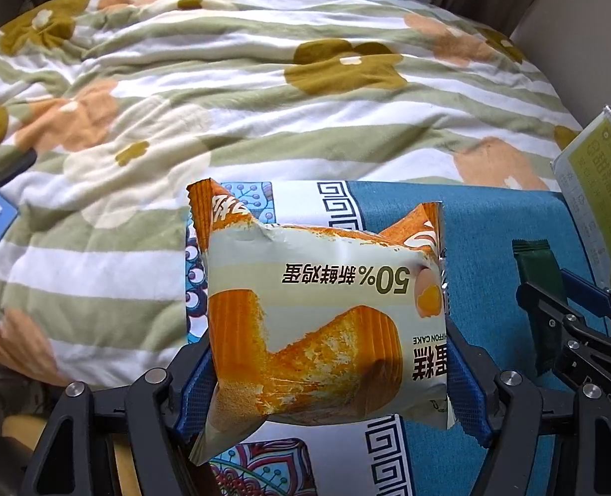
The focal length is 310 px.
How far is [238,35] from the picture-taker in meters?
0.54

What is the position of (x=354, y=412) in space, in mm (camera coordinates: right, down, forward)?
(14, 50, 82)

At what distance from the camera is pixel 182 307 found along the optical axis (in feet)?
1.21

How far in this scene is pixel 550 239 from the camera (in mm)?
239

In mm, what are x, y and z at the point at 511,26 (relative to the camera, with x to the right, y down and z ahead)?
(886, -992, 861)

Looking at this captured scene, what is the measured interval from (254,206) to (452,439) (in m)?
0.22

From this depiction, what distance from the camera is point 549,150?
1.835 ft

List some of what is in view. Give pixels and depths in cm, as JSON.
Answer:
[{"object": "green bar", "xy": [535, 275], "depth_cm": 17.4}, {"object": "flowered striped quilt", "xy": [235, 95], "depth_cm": 48.9}, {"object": "blue cloth", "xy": [465, 240], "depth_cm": 22.6}]

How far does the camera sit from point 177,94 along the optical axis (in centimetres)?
47.8

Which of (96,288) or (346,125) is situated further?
(346,125)

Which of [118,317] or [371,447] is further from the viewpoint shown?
[118,317]

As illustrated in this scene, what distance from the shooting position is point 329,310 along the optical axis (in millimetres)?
79

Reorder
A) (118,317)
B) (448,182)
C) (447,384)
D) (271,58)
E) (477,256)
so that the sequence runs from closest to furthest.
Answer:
(447,384), (477,256), (118,317), (448,182), (271,58)

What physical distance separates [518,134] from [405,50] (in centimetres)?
34.0

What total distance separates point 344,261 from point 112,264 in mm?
407

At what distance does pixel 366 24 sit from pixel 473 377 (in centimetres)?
80.2

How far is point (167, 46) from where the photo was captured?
1.692 ft

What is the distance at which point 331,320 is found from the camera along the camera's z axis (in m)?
0.08
